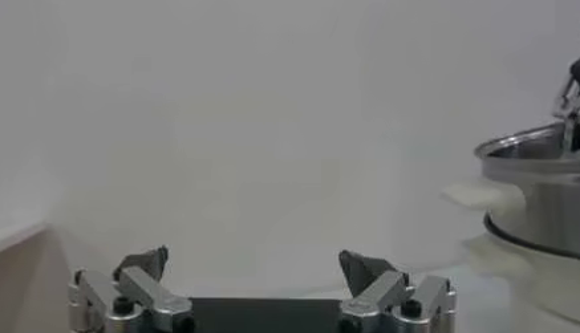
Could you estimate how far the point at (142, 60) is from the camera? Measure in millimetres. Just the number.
685
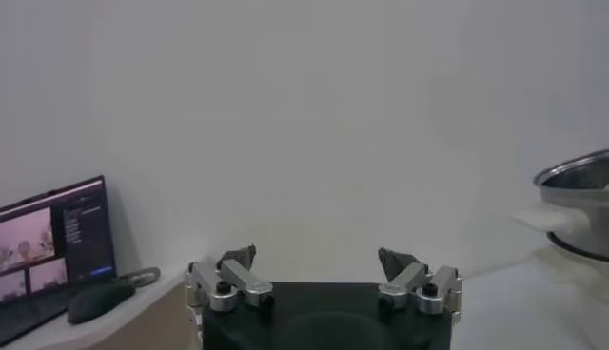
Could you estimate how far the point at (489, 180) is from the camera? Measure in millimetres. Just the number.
654
